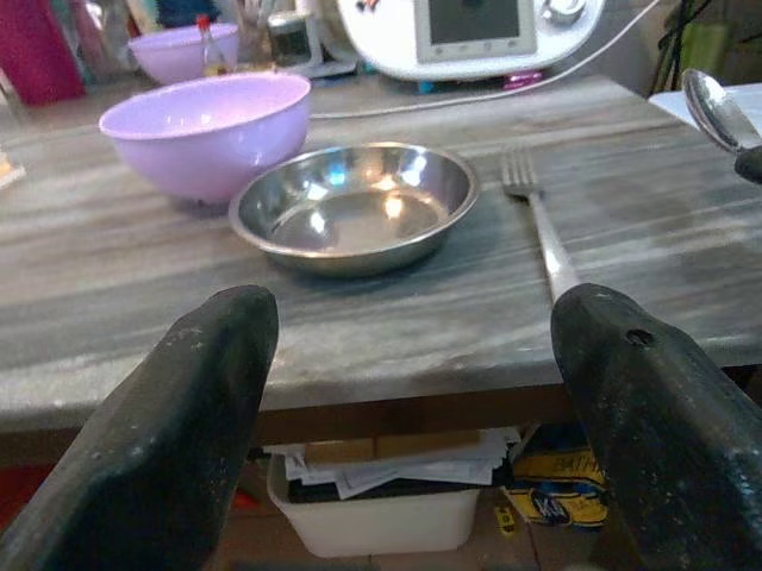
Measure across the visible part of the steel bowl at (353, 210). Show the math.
Actual size ~ 12.4 cm
Endpoints: (231, 221), (475, 200)
Size in pixels = sqrt((475 - 231)**2 + (221 - 200)**2) = 245 px
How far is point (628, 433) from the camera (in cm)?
7.3
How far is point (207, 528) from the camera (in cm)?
7.0
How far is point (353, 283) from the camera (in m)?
0.240
